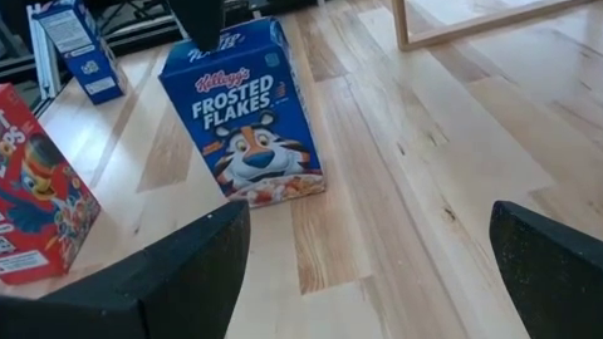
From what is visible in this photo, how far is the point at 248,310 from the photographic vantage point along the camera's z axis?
0.240 meters

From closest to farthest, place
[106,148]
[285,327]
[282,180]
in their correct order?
[285,327]
[282,180]
[106,148]

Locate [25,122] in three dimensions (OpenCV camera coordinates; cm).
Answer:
(-19.2, -3.3, 29.9)

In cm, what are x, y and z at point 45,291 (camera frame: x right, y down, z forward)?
(-17.6, 8.4, 30.0)

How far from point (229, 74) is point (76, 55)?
1.209 ft

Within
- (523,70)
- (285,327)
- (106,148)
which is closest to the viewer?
(285,327)

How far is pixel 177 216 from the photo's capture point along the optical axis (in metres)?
0.326

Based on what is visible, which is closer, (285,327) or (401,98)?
(285,327)

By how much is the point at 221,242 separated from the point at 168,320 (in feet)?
0.069

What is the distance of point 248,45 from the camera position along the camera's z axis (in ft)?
0.801

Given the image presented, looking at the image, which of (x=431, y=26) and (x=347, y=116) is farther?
(x=431, y=26)

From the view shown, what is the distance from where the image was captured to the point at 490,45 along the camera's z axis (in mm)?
413

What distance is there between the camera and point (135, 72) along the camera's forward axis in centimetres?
62.2

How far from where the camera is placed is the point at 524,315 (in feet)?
0.292

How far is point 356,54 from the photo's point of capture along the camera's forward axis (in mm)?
478

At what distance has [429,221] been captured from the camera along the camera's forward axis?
0.835ft

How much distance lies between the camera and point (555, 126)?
0.292 m

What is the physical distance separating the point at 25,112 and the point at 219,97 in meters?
0.149

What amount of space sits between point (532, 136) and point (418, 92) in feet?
0.384

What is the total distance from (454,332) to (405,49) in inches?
13.44

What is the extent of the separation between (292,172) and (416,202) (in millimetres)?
90

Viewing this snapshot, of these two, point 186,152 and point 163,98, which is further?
point 163,98

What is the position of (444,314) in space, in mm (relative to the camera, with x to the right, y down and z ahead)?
(72, 74, 205)
